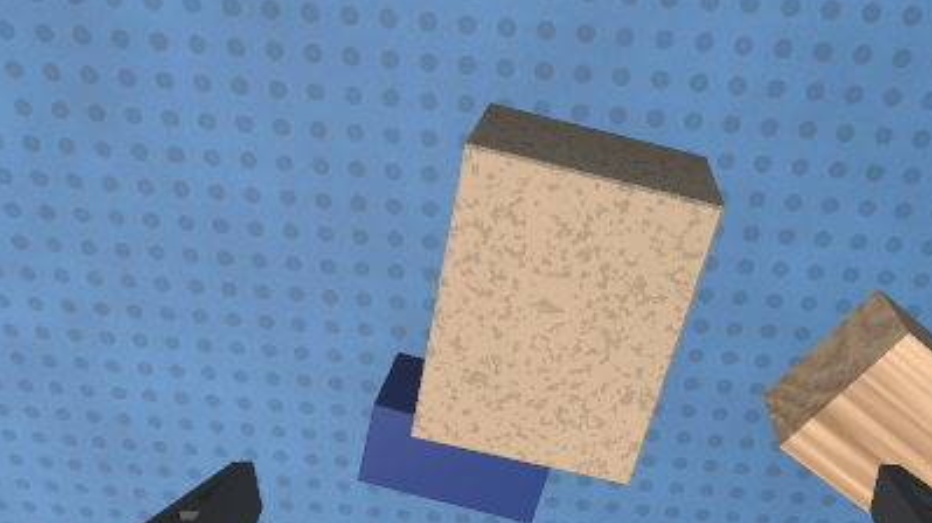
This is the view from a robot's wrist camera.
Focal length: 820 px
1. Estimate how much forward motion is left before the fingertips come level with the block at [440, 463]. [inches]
roughly 3.0 inches
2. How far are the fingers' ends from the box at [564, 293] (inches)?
roughly 2.5 inches
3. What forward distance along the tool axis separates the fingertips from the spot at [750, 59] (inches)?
roughly 4.1 inches
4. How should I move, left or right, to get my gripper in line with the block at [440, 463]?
left
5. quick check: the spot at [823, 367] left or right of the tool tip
right
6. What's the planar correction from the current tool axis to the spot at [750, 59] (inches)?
right by 1.8 inches; up by 2.0 inches
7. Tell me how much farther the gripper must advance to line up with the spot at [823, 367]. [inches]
roughly 3.5 inches
